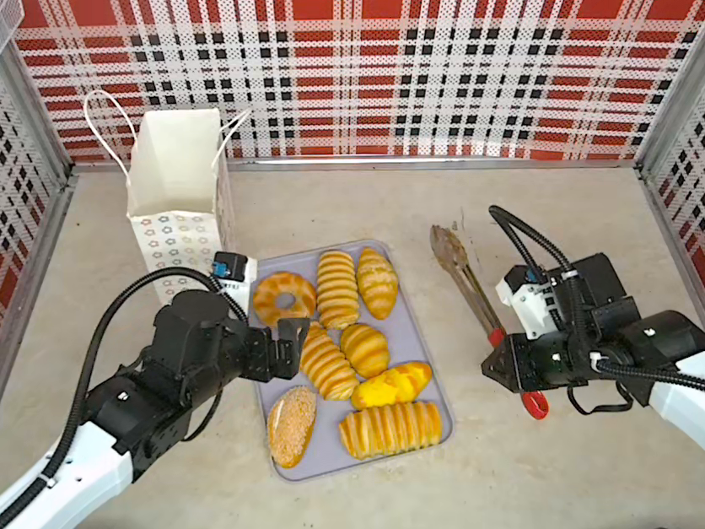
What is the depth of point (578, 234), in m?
1.157
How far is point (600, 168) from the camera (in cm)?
124.0
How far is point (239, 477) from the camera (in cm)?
85.6
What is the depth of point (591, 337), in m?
0.638
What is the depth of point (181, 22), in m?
1.037
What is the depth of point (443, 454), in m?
0.869
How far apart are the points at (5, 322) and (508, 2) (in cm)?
100.6
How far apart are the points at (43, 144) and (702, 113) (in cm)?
121.5
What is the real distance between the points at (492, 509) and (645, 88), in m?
0.796
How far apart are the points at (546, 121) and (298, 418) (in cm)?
75.5
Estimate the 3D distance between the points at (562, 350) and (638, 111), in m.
0.705
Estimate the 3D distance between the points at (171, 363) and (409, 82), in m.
0.756
